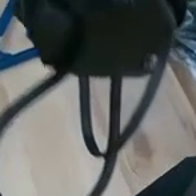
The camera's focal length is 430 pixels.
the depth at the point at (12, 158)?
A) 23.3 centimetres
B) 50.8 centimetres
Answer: B
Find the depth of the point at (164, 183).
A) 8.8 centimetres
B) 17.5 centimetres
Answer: A
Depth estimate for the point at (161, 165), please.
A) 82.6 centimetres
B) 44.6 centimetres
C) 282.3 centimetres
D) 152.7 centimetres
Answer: B
